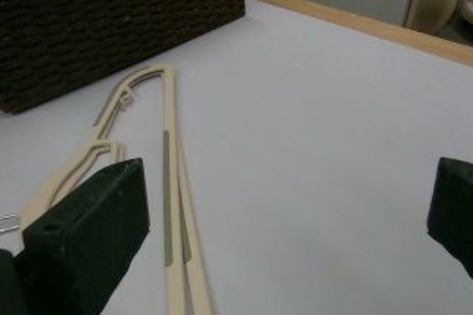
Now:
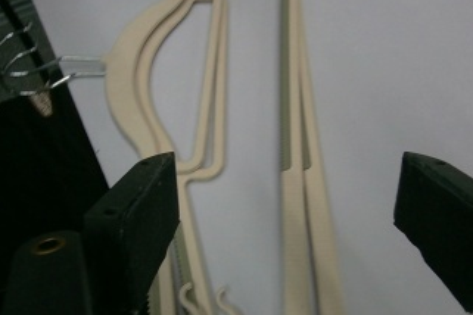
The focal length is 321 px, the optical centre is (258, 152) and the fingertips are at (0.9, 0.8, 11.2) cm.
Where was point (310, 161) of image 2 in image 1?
[190, 254]
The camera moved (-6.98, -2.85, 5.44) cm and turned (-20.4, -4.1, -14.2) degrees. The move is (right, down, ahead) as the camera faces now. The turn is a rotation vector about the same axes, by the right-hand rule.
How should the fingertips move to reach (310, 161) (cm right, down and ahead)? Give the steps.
Match in image 1: (190, 254)
Lens distortion: small
Without the rotation = (190, 254) rotated by (20.4, 4.1, 14.2) degrees = (208, 121)
Parallax in x = 208 - 310 = -102 px
Pixels from centre = 208 - 258 = -50 px
Depth = (focal length × move right - pixels from centre × move ahead) / parallax = (321 × (-6.98) - (-50) × 5.44) / (-102) = (-2240.58 - (-272)) / (-102) = -1968.58 / (-102) = 19.3 cm
Right of the camera = (x - centre x) × depth / focal length = (310 - 258) × 19.3 / 321 = 3.1 cm
Down from the camera = (y - centre y) × depth / focal length = (161 - 152) × 19.3 / 321 = 0.5 cm
Offset = (right, down, depth) - fingertips = (3.1, 0.5, 19.3) - (0.9, 0.8, 11.2) = (2.2, -0.3, 8.1) cm
Between the fingers? no
